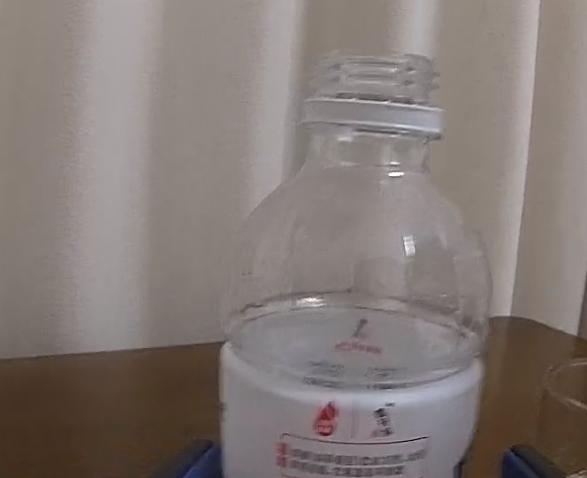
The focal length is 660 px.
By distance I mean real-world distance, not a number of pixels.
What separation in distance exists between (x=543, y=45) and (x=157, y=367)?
50.6cm

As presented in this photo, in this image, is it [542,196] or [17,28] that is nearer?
[17,28]

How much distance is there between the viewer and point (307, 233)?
5.10 inches

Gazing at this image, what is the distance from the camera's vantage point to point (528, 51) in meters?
0.617

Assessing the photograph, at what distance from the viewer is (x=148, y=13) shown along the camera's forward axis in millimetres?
483

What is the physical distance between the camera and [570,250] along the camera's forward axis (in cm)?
69.7

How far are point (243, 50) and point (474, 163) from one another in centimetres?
25.1

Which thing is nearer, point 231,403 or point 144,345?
point 231,403

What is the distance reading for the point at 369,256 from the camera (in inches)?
4.97

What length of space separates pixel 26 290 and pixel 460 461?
0.424 meters

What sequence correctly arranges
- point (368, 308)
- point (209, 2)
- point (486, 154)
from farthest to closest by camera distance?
point (486, 154)
point (209, 2)
point (368, 308)

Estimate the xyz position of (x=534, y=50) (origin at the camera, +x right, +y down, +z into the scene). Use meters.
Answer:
(0.239, -0.195, 0.623)

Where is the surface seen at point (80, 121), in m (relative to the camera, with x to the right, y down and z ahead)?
(-0.158, -0.088, 0.469)

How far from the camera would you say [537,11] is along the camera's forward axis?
614 millimetres

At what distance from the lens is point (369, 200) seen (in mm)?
130

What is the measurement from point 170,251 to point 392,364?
16.76 inches

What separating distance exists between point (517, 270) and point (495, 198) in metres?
0.097

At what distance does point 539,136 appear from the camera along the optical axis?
66.8cm

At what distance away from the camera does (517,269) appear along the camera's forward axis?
684 millimetres

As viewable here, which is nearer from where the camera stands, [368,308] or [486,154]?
[368,308]

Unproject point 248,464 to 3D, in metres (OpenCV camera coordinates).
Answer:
(-0.010, 0.046, 0.131)

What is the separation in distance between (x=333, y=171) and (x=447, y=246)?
28mm

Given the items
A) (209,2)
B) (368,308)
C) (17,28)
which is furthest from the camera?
(209,2)
